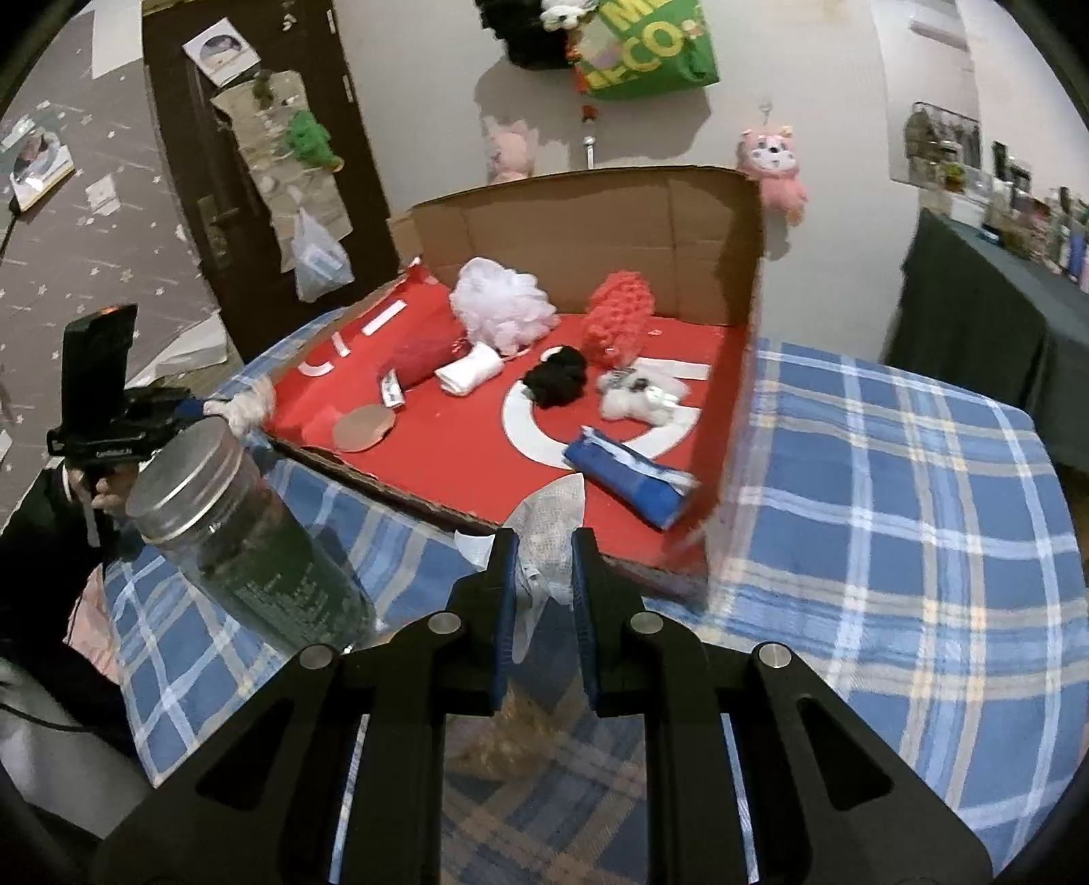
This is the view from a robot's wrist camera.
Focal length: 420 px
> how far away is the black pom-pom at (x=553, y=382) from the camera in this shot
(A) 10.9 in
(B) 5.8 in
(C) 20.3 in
(A)
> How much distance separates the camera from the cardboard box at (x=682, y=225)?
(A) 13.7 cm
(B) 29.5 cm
(B)
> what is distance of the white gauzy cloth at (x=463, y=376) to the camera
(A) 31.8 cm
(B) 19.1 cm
(A)
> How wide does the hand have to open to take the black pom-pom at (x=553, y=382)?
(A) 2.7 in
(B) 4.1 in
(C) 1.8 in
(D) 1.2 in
(C)
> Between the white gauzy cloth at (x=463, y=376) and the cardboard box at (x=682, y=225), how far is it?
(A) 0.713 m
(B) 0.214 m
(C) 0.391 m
(B)
